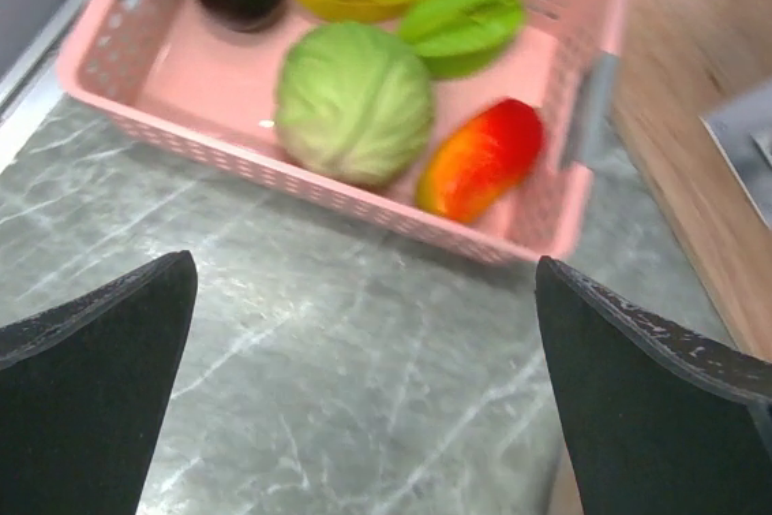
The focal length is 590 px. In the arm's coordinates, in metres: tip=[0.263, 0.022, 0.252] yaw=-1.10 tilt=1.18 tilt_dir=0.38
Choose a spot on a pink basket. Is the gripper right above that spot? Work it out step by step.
Pink basket: pixel (179, 78)
Where the gripper would land: (293, 329)
Gap right in the image ≈ -0.086 m
Gap up in the image ≈ 0.163 m
Image right, in the arm's axes = (cos(yaw), sin(yaw)) = (cos(-1.10), sin(-1.10)) = (0.454, -0.891)
Image up, in the arm's axes = (-sin(yaw), cos(yaw)) = (0.891, 0.454)
Move = gap right × image right + gap up × image up = -0.086 × (0.454, -0.891) + 0.163 × (0.891, 0.454) = (0.106, 0.151) m
Goal = tip + move = (0.263, 0.022) + (0.106, 0.151) = (0.369, 0.173) m
Length of the move = √(0.106² + 0.151²) = 0.184 m
Lined up (within 0.02 m)? 0.184 ≥ 0.02, so no
